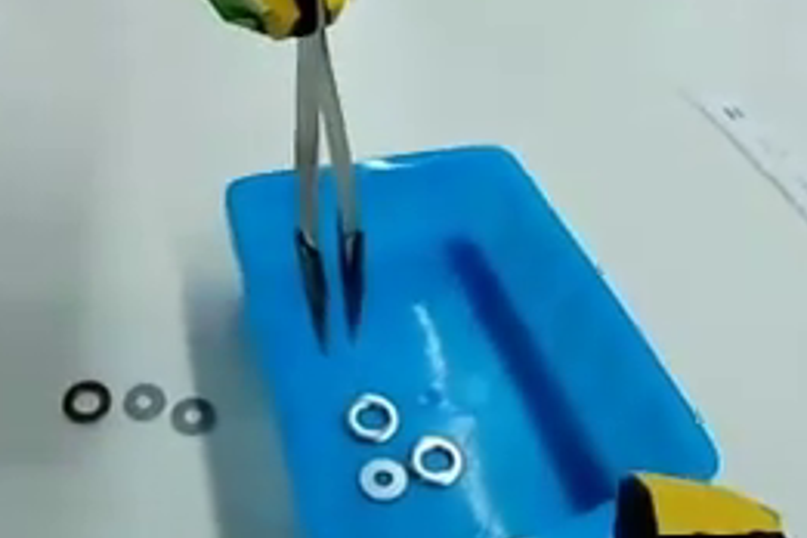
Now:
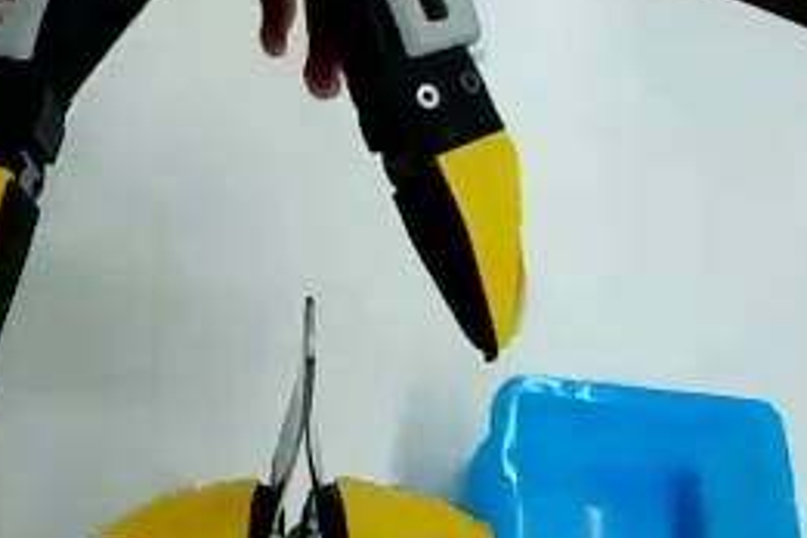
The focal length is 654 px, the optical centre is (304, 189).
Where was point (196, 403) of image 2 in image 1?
[10, 313]
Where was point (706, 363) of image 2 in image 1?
hidden
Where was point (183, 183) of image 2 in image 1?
out of view
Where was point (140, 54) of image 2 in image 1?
out of view
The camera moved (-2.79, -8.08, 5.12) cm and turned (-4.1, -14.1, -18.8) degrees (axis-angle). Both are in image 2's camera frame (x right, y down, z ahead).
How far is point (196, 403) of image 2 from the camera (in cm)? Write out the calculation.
Match in image 1: (10, 313)
Lens distortion: too large to triangulate
Estimated depth ≈ 23.9 cm
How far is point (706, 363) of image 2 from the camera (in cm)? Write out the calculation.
Match in image 1: hidden, so can't triangulate
Estimated depth ≈ 26.8 cm
